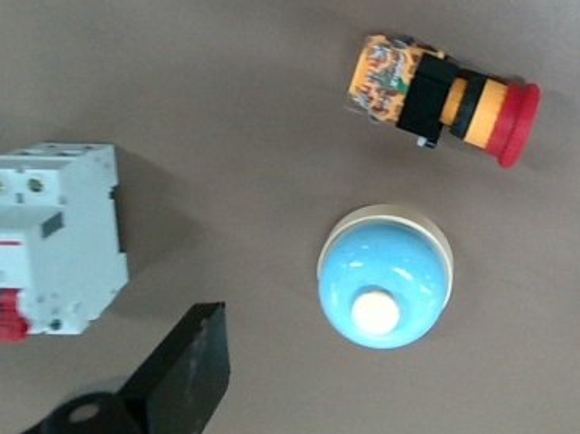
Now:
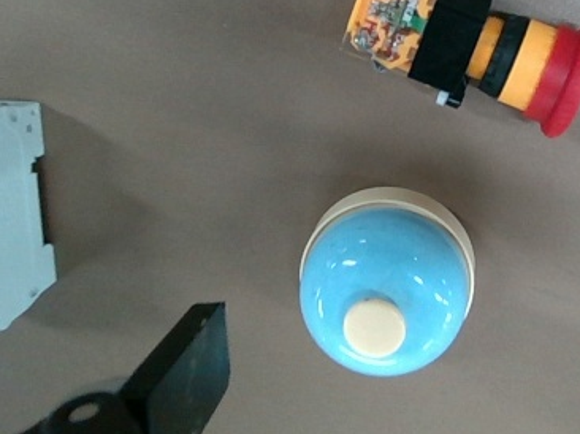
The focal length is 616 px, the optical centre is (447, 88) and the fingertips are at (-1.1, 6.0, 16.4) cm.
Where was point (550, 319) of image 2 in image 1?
[513, 303]
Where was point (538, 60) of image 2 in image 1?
[492, 112]
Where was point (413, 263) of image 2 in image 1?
[404, 263]
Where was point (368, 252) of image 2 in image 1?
[370, 256]
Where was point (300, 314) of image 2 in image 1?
[319, 303]
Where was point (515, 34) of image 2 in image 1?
[474, 93]
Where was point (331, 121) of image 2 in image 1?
[340, 155]
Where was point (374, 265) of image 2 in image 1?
[374, 265]
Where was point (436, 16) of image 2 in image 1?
[415, 82]
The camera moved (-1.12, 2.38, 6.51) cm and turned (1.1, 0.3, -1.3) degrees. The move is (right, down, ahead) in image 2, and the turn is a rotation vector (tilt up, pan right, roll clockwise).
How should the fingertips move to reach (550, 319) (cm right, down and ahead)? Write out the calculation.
In image 1: (513, 303)
Lens distortion: small
Without the rotation = (513, 303) rotated by (-1.1, -0.3, 1.3) degrees = (505, 318)
Parallax in x = 505 - 550 = -45 px
Pixels from centre = 505 - 447 = 58 px
Depth = (focal length · move right - pixels from centre · move ahead) / parallax = (616 · (-1.12) - 58 · 6.51) / (-45) = (-689.92 - 377.58) / (-45) = -1067.5 / (-45) = 23.7 cm
Right of the camera = (x - centre x) · depth / focal length = (550 - 447) · 23.7 / 616 = 4.0 cm
Down from the camera = (y - centre y) · depth / focal length = (319 - 88) · 23.7 / 616 = 8.9 cm
From the fingertips = (right, down, depth) - fingertips = (4.0, 8.9, 23.7) - (-1.1, 6.0, 16.4) = (5.1, 2.9, 7.3) cm
Between the fingers? no
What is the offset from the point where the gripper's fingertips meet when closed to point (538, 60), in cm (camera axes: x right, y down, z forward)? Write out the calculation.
In image 1: (492, 112)
Lens distortion: small
Without the rotation = (492, 112) rotated by (-1.1, -0.3, 1.3) degrees = (488, 125)
Parallax in y = 125 - 60 = 65 px
Pixels from centre = 125 - 88 = 37 px
Depth = (focal length · move down - pixels from centre · move ahead) / parallax = (616 · 2.38 - 37 · 6.51) / 65 = (1466.08 - 240.87) / 65 = 1225.21 / 65 = 18.8 cm
Right of the camera = (x - centre x) · depth / focal length = (538 - 447) · 18.8 / 616 = 2.8 cm
Down from the camera = (y - centre y) · depth / focal length = (60 - 88) · 18.8 / 616 = -0.9 cm
From the fingertips = (right, down, depth) - fingertips = (2.8, -0.9, 18.8) - (-1.1, 6.0, 16.4) = (3.9, -6.9, 2.4) cm
Between the fingers? no
